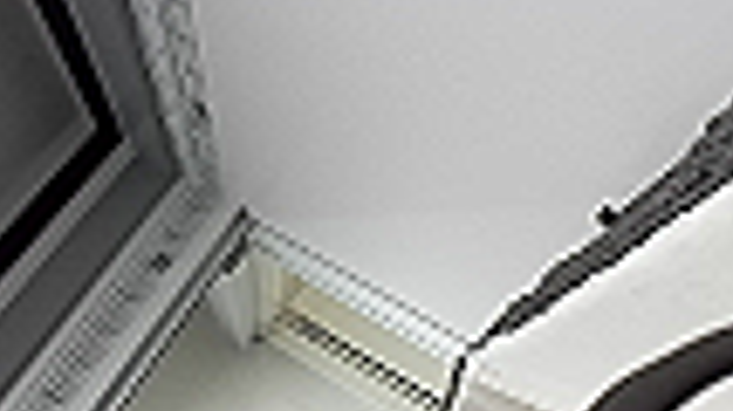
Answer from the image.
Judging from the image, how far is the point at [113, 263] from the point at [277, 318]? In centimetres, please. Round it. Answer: Looks like 156cm.
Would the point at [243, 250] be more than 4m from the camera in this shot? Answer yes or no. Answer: no
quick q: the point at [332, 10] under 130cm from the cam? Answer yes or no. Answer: yes
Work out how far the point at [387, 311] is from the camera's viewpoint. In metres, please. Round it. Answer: 1.81m or so.
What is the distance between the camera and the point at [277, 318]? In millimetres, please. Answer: About 3127mm from the camera.
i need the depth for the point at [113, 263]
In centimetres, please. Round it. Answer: It's about 164cm away.
